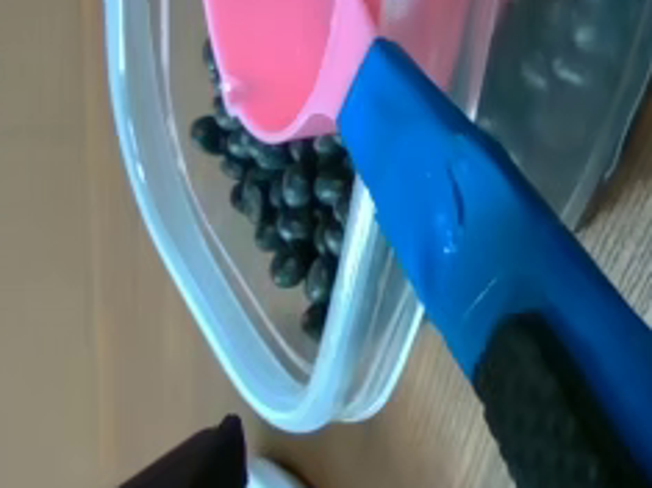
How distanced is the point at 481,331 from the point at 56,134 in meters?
0.55

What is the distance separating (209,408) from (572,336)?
447mm

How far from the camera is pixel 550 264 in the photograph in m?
0.09

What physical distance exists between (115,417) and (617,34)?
65.8 centimetres

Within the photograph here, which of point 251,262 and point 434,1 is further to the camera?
point 251,262

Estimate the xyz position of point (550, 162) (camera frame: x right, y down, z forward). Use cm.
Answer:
(4.2, -1.5, 16.5)

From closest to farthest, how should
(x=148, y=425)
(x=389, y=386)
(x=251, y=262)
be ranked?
(x=389, y=386)
(x=251, y=262)
(x=148, y=425)

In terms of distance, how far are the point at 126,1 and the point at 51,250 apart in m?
0.47

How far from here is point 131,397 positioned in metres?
0.68

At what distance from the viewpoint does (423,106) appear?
0.10m

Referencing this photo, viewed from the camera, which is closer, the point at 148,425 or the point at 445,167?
the point at 445,167

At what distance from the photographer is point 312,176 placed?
0.20m

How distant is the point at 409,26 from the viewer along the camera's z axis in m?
0.11

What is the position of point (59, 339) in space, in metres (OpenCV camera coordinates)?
(-0.186, 0.067, 0.723)

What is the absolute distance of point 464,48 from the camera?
0.12m

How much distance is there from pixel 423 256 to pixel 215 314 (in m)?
0.12

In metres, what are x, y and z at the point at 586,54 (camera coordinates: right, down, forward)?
(0.045, -0.033, 0.150)

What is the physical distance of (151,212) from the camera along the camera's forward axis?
0.23m

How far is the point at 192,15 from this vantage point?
22.4cm

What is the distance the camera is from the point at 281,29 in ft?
0.57

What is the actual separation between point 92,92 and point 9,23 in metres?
0.06

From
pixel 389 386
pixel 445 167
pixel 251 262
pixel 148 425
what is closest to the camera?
pixel 445 167

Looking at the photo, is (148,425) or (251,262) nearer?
(251,262)
